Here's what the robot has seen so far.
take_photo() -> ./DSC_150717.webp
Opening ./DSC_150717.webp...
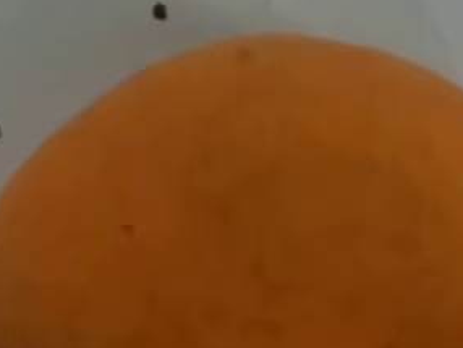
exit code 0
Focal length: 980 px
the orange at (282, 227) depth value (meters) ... 0.114
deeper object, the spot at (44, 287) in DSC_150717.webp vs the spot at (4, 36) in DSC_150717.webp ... spot at (4, 36) in DSC_150717.webp
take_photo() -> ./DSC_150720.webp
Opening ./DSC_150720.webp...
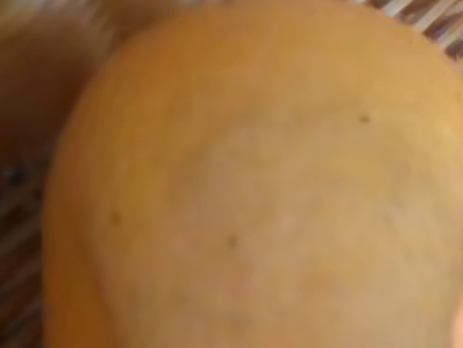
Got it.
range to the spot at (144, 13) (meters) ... 0.140
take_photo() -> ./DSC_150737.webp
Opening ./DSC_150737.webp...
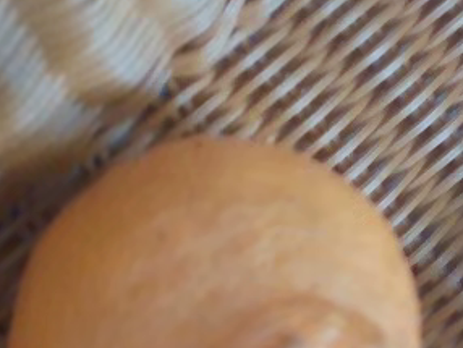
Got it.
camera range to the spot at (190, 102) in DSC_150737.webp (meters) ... 0.230
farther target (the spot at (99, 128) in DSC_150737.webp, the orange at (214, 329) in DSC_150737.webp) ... spot at (99, 128) in DSC_150737.webp
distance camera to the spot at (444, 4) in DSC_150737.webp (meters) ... 0.242
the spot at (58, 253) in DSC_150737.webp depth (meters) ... 0.186
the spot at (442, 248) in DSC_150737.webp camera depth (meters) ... 0.243
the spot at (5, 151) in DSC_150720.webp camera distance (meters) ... 0.149
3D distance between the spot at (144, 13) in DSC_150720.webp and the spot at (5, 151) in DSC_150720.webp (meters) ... 0.030
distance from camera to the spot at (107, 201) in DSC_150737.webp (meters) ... 0.185
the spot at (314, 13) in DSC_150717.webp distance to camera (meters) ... 0.156
